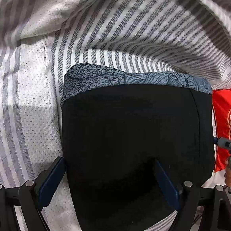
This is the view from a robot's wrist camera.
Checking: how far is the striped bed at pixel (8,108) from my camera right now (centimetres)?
Maybe 9.8 cm.
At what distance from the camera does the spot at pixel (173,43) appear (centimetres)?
Somewhere near 16.1 cm.
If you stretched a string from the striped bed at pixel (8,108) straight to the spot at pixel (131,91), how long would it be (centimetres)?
That's roughly 13.5 cm.
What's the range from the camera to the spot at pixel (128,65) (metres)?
The depth is 0.198 m.
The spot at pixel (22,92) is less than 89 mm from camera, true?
No
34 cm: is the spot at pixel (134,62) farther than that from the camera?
No
